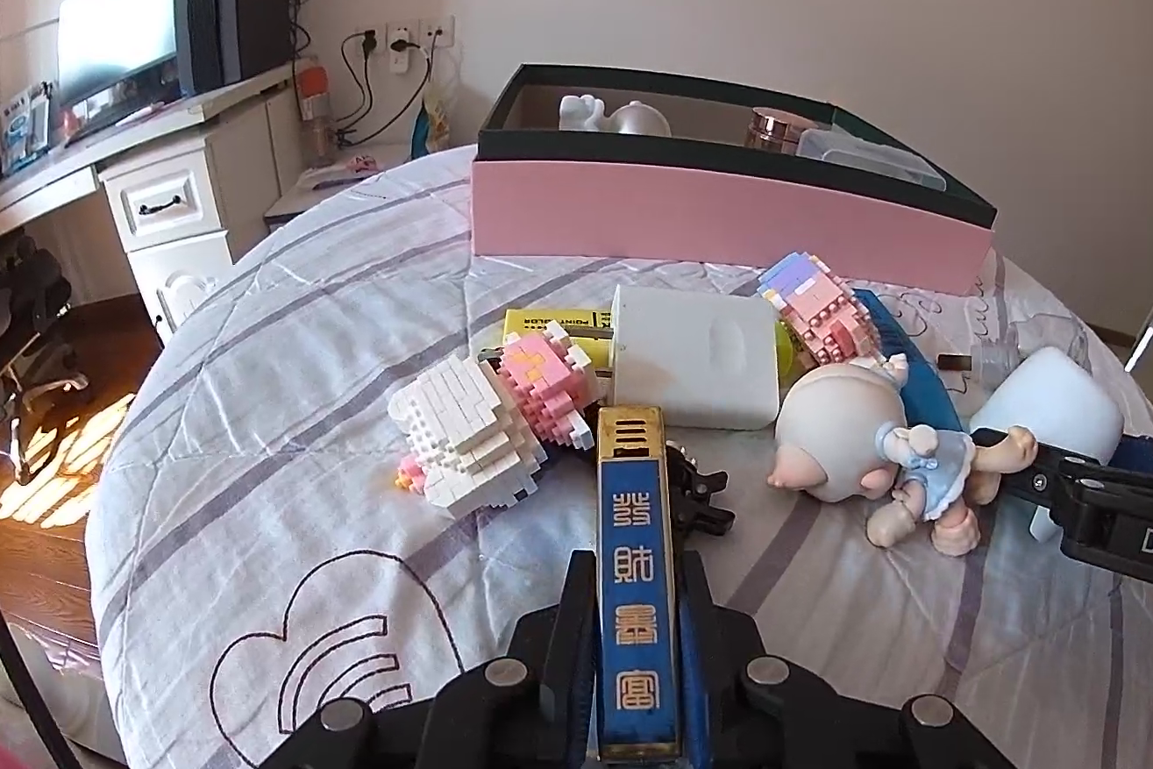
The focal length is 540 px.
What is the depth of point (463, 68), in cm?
108.7
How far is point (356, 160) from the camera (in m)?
1.027
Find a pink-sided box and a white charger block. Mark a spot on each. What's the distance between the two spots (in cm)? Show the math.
Pink-sided box: at (693, 194), depth ≈ 22.6 cm
White charger block: at (697, 356), depth ≈ 15.5 cm
Offset across the image ≈ 8.5 cm
Depth offset = 22.6 − 15.5 = 7.1 cm
Total distance = √(offset across the image² + depth offset²) = √(8.5² + 7.1²) = 11.1 cm
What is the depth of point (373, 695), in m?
0.095
